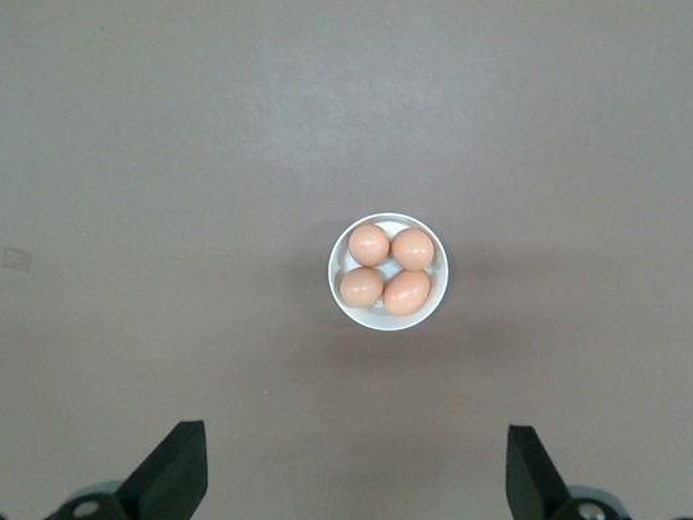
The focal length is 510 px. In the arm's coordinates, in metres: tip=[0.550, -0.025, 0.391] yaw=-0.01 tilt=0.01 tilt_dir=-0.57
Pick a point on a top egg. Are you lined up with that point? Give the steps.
Top egg: at (369, 241)
Spot straight below the gripper: (376, 266)
Offset right in the picture ≈ -0.006 m
Offset up in the picture ≈ 0.026 m
Picture right, in the arm's axes = (cos(yaw), sin(yaw)) = (cos(-0.01), sin(-0.01)) = (1.000, -0.010)
Picture up, in the arm's axes = (-sin(yaw), cos(yaw)) = (0.010, 1.000)
Move = offset right × picture right + offset up × picture up = -0.006 × (1.000, -0.010) + 0.026 × (0.010, 1.000) = (-0.006, 0.026) m
Goal = tip + move = (0.550, -0.025) + (-0.006, 0.026) = (0.544, 0.001) m
Distance to move = √((-0.006)² + 0.026²) = 0.027 m
Lined up (within 0.02 m)? 0.027 ≥ 0.02, so no
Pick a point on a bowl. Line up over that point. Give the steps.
Bowl: at (374, 316)
Spot straight below the gripper: (376, 266)
Offset right in the picture ≈ -0.002 m
Offset up in the picture ≈ -0.054 m
Picture right, in the arm's axes = (cos(yaw), sin(yaw)) = (cos(-0.01), sin(-0.01)) = (1.000, -0.010)
Picture up, in the arm's axes = (-sin(yaw), cos(yaw)) = (0.010, 1.000)
Move = offset right × picture right + offset up × picture up = -0.002 × (1.000, -0.010) + (-0.054) × (0.010, 1.000) = (-0.003, -0.054) m
Goal = tip + move = (0.550, -0.025) + (-0.003, -0.054) = (0.547, -0.079) m
Distance to move = √((-0.003)² + (-0.054)²) = 0.054 m
Lined up before the move (within 0.02 m)? 0.054 ≥ 0.02, so no
